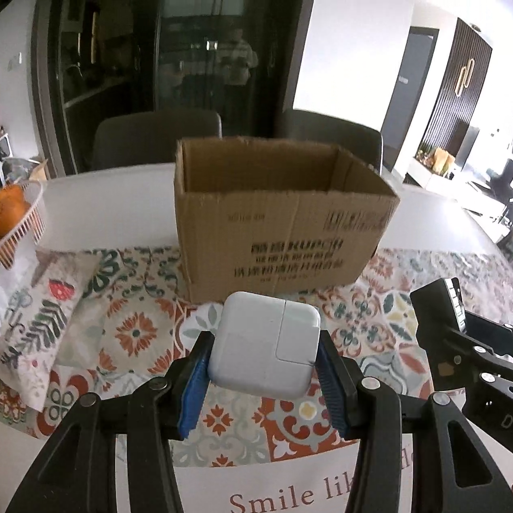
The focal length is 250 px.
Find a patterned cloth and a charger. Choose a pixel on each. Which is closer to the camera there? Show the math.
Patterned cloth: at (130, 325), depth ≈ 26.5 cm
Charger: at (265, 349), depth ≈ 10.0 cm
Comparison: 10.0 < 26.5
Answer: charger
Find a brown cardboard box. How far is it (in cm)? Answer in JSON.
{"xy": [271, 217], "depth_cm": 21.4}
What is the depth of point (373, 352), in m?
0.28
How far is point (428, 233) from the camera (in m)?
0.49
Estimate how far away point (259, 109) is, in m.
1.23
